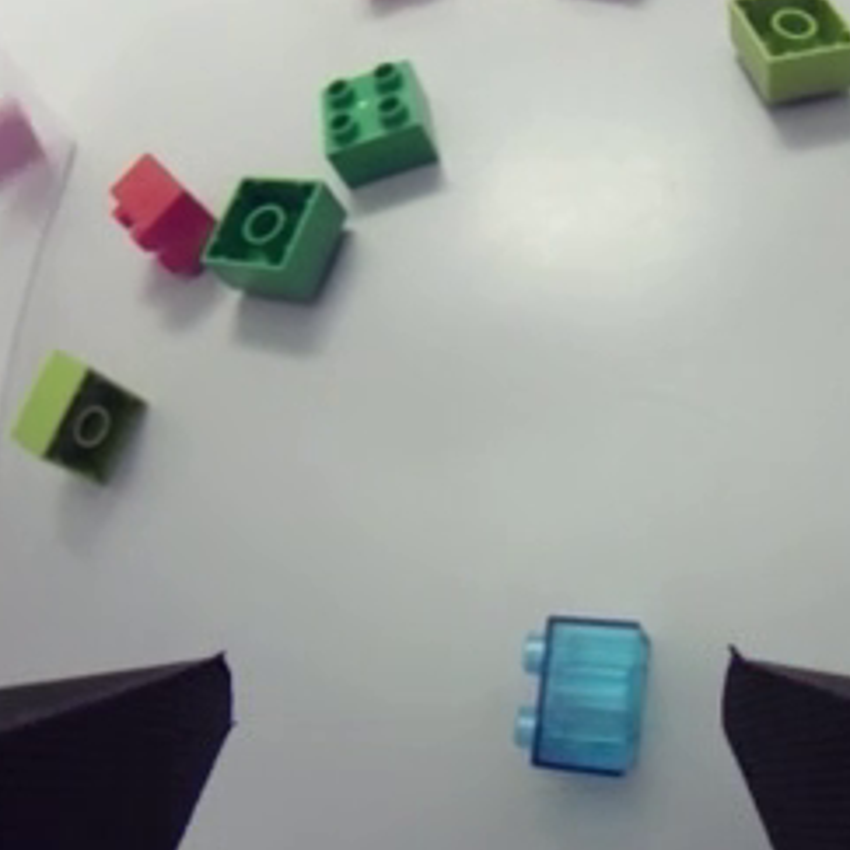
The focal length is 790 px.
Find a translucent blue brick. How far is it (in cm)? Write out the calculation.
Position in the image: (585, 704)
Opposite edges: (573, 770), (593, 617)
Size in pixels = sqrt((593 - 573)**2 + (770 - 617)**2) = 154 px
Physical size ~ 3.1 cm
Depth = focal length * physical size / size in pixels = 790 * 3.1 / 154 = 15.9 cm
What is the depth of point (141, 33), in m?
0.312
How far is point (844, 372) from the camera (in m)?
0.186
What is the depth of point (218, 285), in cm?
24.7
